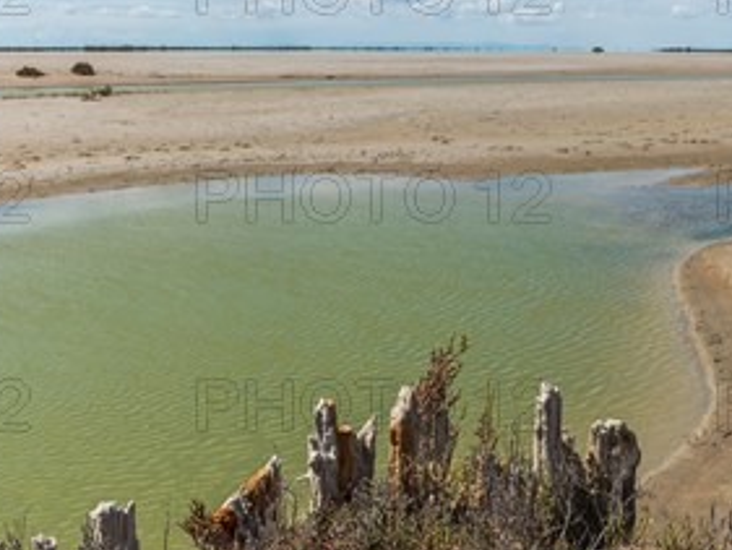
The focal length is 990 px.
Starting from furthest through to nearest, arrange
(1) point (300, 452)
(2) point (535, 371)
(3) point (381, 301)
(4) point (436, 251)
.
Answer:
(4) point (436, 251)
(3) point (381, 301)
(2) point (535, 371)
(1) point (300, 452)

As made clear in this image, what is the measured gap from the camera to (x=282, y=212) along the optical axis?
917 inches

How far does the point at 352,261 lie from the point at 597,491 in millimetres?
11374

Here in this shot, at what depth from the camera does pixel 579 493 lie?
7.29m

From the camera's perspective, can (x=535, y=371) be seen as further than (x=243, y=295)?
No

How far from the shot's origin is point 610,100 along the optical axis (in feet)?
158

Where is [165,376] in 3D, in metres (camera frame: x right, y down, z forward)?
(-2.45, 1.25, 12.50)

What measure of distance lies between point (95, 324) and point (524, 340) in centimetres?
624

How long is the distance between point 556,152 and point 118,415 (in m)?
22.5

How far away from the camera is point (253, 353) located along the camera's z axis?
13.4 metres

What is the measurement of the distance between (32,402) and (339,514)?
6.43 m

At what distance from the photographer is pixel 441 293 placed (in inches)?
636

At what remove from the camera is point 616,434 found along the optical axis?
23.9 ft

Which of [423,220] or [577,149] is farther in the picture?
[577,149]

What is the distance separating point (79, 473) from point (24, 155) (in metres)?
21.6

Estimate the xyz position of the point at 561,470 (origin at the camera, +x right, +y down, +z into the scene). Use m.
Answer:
(1.42, 1.41, 7.11)

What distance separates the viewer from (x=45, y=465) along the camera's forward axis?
1012cm

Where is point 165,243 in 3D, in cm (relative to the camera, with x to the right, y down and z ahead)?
(-393, -62, 2006)

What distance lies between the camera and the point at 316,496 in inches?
266

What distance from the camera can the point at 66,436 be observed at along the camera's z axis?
10.8m

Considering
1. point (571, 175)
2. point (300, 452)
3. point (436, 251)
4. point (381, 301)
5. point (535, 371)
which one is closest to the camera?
point (300, 452)

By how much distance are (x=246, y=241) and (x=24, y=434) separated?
31.8ft
